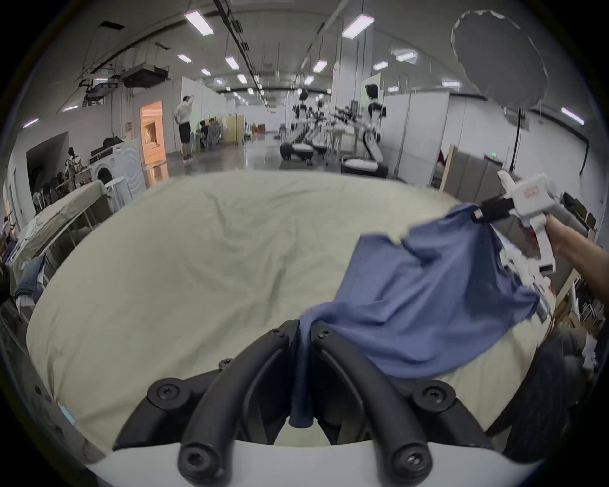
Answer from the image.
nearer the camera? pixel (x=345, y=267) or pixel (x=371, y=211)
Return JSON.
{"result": "pixel (x=345, y=267)"}

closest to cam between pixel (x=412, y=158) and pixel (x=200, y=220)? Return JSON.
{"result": "pixel (x=200, y=220)"}

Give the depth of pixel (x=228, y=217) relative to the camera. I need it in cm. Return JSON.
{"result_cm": 47.3}

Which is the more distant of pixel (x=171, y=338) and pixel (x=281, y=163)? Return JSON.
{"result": "pixel (x=281, y=163)"}

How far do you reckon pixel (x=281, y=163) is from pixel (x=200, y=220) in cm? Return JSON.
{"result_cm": 347.0}

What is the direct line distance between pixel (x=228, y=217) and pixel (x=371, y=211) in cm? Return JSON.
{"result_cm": 45.5}

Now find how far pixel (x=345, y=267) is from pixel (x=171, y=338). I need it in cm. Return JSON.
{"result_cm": 32.5}

